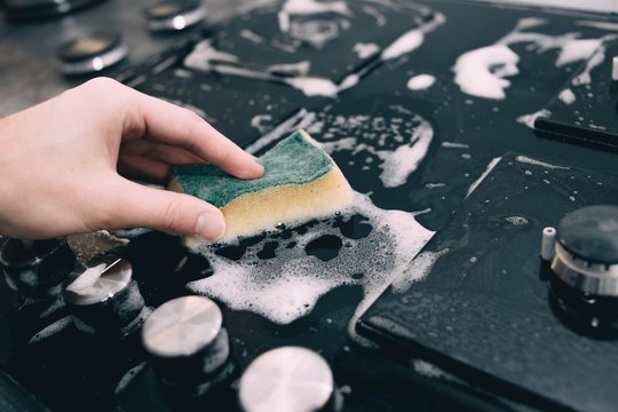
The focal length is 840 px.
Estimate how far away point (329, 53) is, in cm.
58.6
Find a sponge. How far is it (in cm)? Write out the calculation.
Pixel: (272, 192)
Edge pixels: (169, 188), (346, 181)
Apparent span = √((346 - 169)² + (188 - 181)²) = 177 px
True span ≈ 9.0 cm
Distance = focal length × true span / apparent span = 840 × 9.0 / 177 = 42.7 cm
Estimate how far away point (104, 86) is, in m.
0.44
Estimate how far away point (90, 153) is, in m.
0.41
